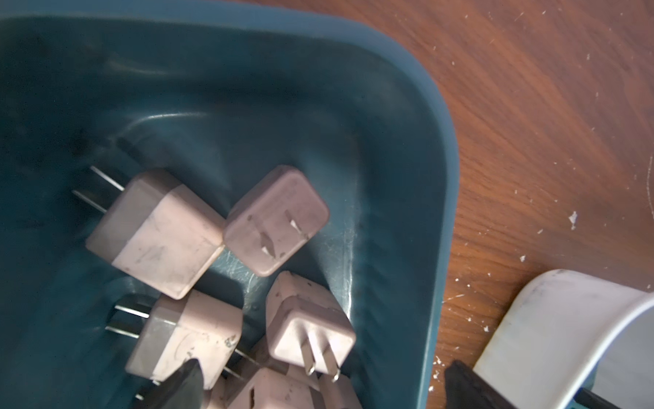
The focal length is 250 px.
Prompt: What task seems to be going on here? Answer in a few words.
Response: Moving plug adapters between containers

Prompt: Measure how far the dark blue storage box at <406, 177> and the spot at <547, 185> are from each other. No need to be exact.
Response: Roughly 0.17m.

Prompt: distance from camera to the spot at <315, 141>? No need to be exact.
Response: Roughly 0.14m.

Prompt: Tell me which of the dark blue storage box at <406, 177> and the spot at <547, 185> is more distant from the lens.
Response: The spot at <547, 185>.

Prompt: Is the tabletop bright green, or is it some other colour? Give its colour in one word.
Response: Brown

Prompt: How far apart are the spot at <252, 157> and the spot at <186, 48> in real space, point to point? No need to be exact.
Response: Roughly 0.06m.

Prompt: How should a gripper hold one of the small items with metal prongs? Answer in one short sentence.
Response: Grip it by the sides of its body and avoid bending the prongs.

